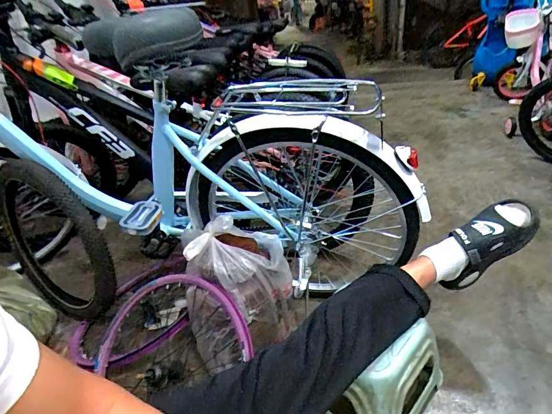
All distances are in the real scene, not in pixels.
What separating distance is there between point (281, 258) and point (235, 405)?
34.5 cm

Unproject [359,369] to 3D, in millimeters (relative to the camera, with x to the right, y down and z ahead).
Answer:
(151, 292, 639)

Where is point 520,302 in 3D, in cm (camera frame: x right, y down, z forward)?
(71.2, 28.0, 99.5)

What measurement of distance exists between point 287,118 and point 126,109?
2.043 feet

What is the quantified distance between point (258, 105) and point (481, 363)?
80.8cm

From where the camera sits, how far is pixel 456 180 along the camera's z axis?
5.035ft

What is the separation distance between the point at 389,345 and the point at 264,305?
28.2 centimetres

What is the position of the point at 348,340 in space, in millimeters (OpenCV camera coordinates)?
(133, 245, 652)

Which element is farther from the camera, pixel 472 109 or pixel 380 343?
pixel 472 109

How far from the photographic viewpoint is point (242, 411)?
0.539m

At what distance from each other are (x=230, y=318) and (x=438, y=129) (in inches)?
73.67

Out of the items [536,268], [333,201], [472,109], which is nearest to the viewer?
[333,201]

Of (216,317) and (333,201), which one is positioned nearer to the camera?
(216,317)

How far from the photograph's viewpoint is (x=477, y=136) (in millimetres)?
1949

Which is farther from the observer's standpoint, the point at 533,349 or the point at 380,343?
the point at 533,349

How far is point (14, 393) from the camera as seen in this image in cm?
26.3

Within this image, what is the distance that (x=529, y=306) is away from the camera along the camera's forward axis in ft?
3.205

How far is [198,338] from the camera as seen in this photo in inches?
32.49

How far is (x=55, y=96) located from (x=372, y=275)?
1.039 metres

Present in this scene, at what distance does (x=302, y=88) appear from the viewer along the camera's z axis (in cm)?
76.6

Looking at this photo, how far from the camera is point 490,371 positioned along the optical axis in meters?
0.833

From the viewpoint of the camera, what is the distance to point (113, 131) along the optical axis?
1164mm

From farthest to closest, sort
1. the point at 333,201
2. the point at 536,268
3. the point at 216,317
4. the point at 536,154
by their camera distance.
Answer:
the point at 536,154, the point at 536,268, the point at 333,201, the point at 216,317
